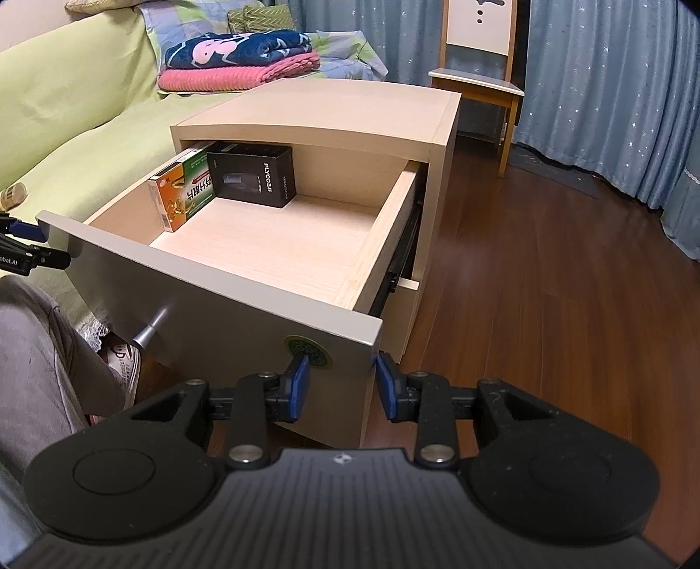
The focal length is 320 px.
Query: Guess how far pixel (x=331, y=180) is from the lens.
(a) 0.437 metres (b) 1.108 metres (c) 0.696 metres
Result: (a) 0.437 metres
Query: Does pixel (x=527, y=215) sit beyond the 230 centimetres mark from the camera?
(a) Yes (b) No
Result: (b) No
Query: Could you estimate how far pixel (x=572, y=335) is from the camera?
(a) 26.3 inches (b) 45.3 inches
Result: (a) 26.3 inches
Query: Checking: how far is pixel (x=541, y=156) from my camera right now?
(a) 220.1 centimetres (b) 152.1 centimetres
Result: (b) 152.1 centimetres
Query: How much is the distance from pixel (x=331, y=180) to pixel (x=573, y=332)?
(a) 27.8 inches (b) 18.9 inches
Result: (a) 27.8 inches
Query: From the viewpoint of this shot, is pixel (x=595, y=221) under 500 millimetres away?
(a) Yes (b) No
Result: (b) No
